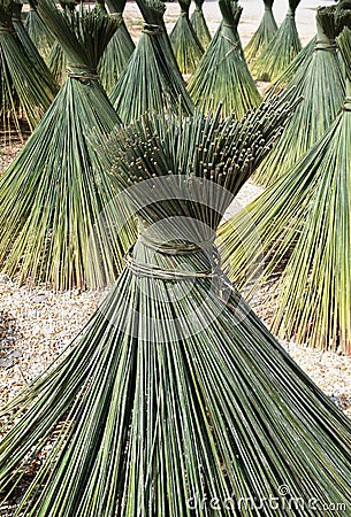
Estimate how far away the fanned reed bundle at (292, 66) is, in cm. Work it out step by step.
Opposite edges: (316, 36), (265, 94)
Real size ≈ 38.1 cm
Size in the image = √((316 - 265)² + (94 - 36)²) = 77 px
Focal length ≈ 590 px
Distance = focal length × real size / size in the image = 590 × 38.1 / 77 = 291.9 cm
